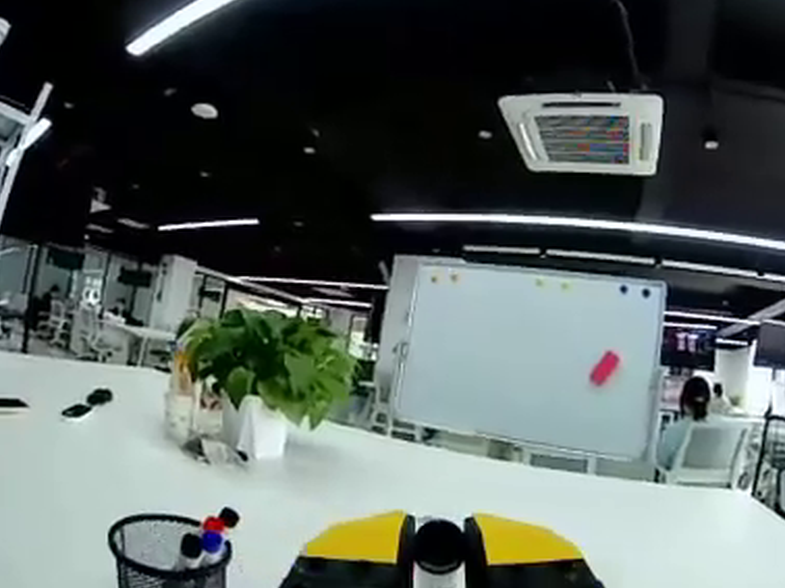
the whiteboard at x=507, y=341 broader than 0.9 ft Yes.
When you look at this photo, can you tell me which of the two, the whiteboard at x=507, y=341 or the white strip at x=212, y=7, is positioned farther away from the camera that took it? The white strip.
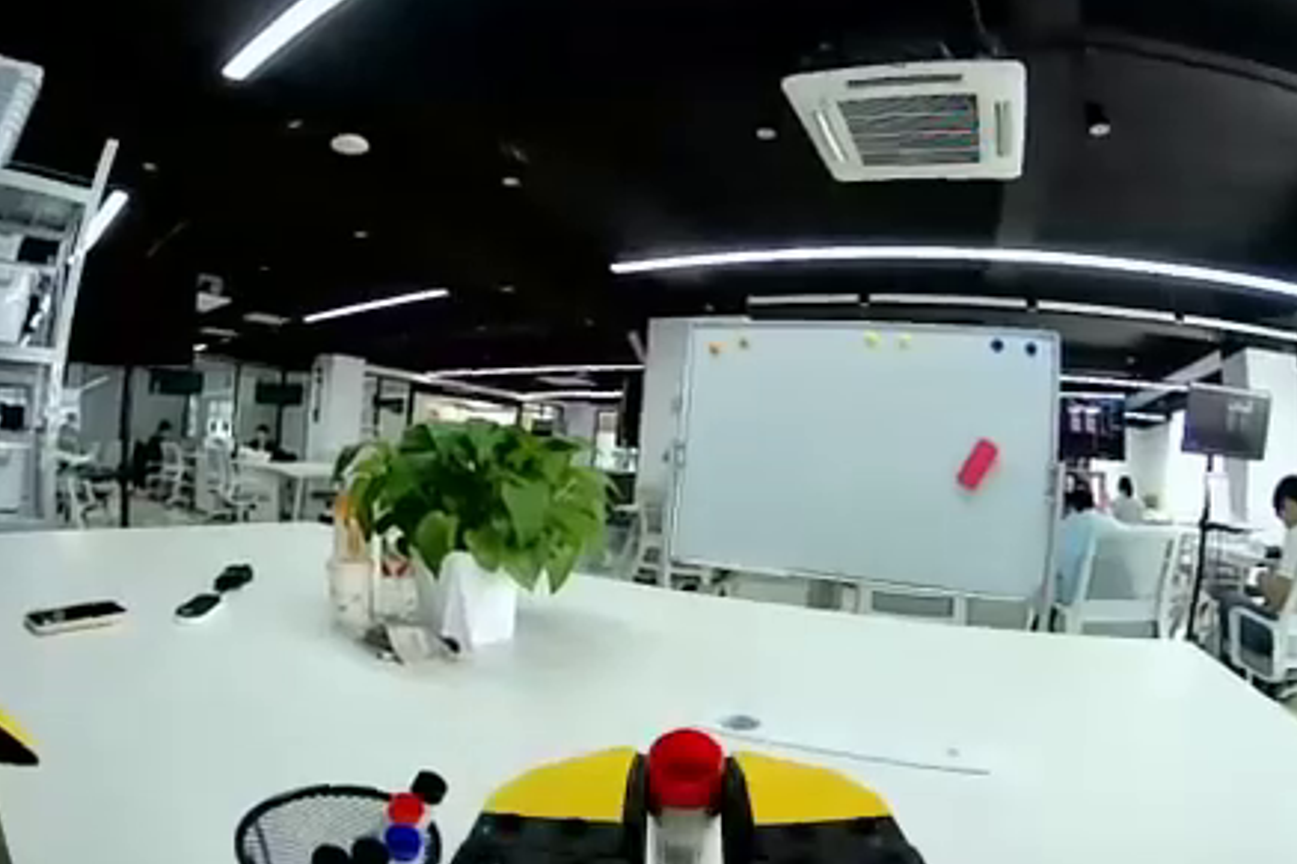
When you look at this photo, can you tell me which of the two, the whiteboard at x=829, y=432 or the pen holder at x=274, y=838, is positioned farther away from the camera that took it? The whiteboard.
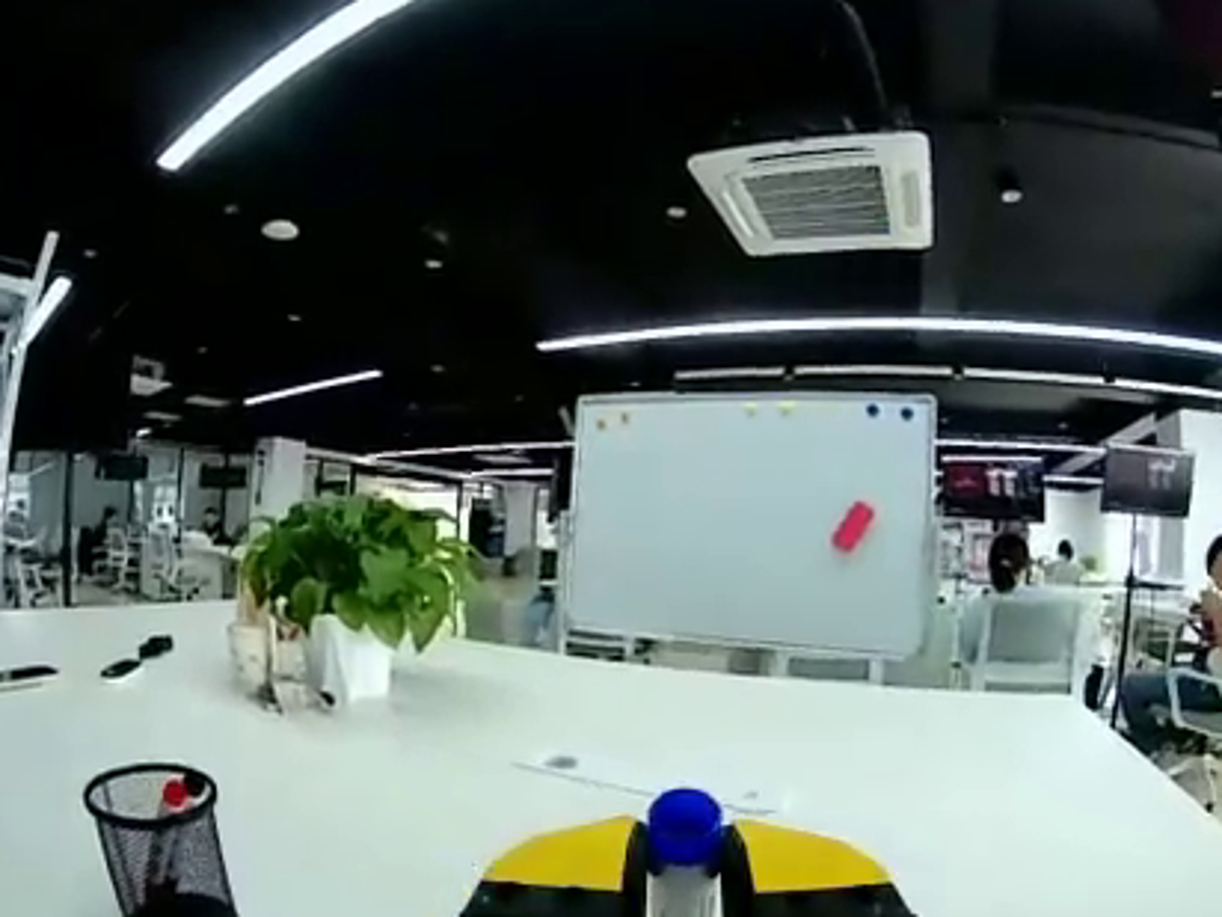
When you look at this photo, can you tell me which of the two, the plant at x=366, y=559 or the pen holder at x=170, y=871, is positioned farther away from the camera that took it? The plant.
